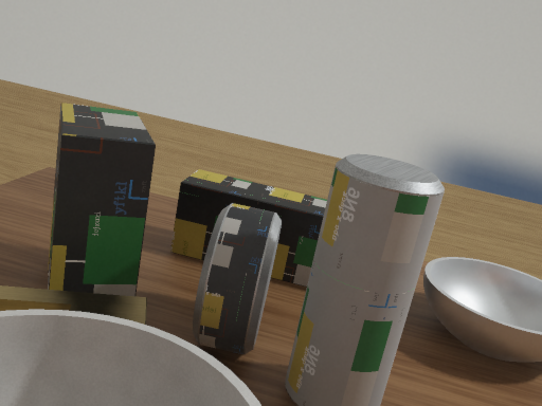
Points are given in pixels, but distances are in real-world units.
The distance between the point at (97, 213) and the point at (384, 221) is 16 centimetres.
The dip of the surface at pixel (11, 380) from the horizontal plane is 80°.
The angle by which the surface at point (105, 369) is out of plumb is 8°.
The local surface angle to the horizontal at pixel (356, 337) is 90°.
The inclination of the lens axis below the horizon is 18°.
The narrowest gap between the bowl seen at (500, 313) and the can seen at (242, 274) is 11 centimetres.
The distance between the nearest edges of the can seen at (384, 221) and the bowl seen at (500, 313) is 8 centimetres.
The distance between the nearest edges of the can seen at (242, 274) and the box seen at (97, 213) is 4 centimetres.
